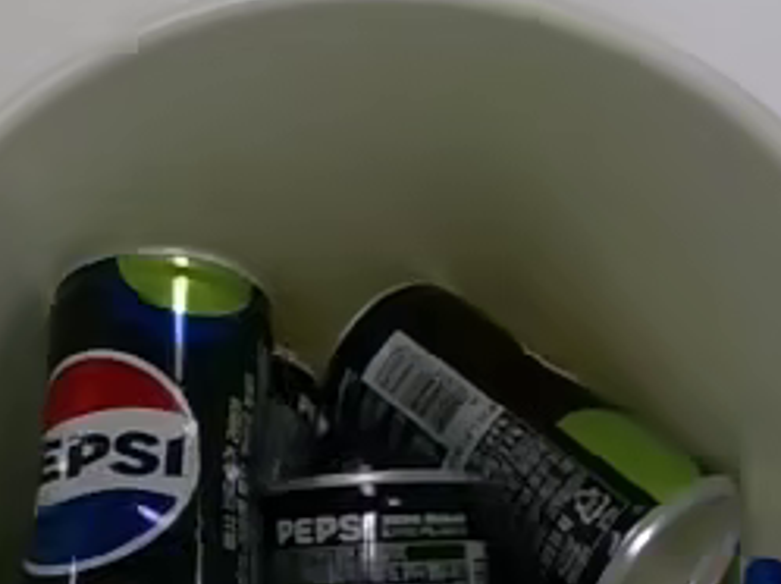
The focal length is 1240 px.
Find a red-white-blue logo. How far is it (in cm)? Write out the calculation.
Pixel: (117, 453)
Endpoints: (107, 559), (131, 357)
Span in the image = sqrt((131 - 107)**2 + (559 - 357)**2) = 203 px
True span ~ 4.3 cm
Distance = focal length * true span / span in the image = 1240 * 4.3 / 203 = 26.3 cm
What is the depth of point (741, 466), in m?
0.273
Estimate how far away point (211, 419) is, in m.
0.256
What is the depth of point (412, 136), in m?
0.284
